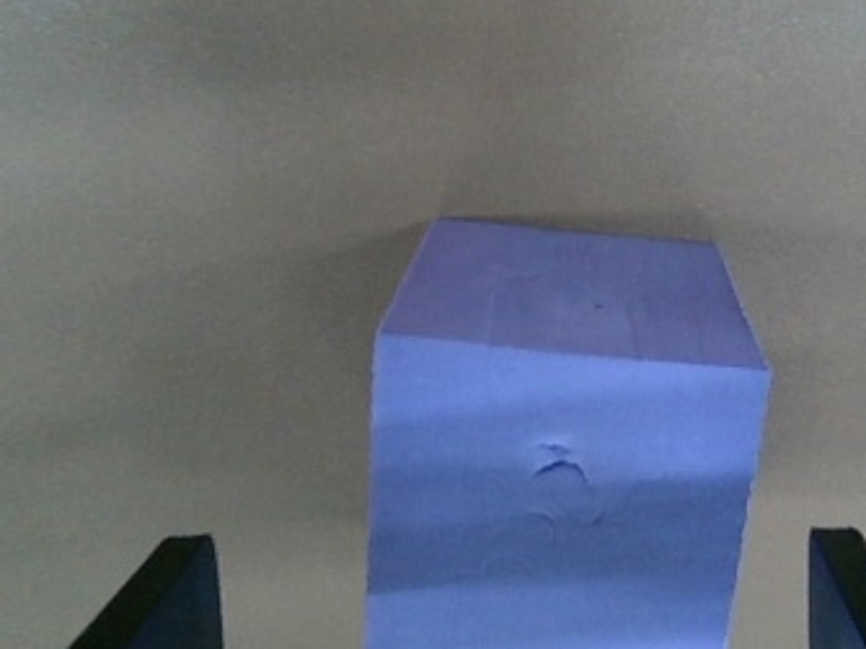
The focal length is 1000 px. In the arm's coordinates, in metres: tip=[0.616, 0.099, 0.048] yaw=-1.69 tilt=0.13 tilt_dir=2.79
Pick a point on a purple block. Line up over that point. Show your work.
Purple block: at (570, 453)
Spot straight below the gripper: (514, 549)
Error right in the image ≈ 0.010 m
Error up in the image ≈ 0.020 m
Image right, in the arm's axes = (cos(yaw), sin(yaw)) = (cos(-1.69), sin(-1.69)) = (-0.119, -0.993)
Image up, in the arm's axes = (-sin(yaw), cos(yaw)) = (0.993, -0.119)
Move = error right × image right + error up × image up = 0.010 × (-0.119, -0.993) + 0.020 × (0.993, -0.119) = (0.019, -0.012) m
Target = tip + move = (0.616, 0.099) + (0.019, -0.012) = (0.635, 0.087) m
Length of the move = √(0.019² + (-0.012)²) = 0.022 m
Lined up to begin with (within 0.02 m)? 0.022 ≥ 0.02, so no
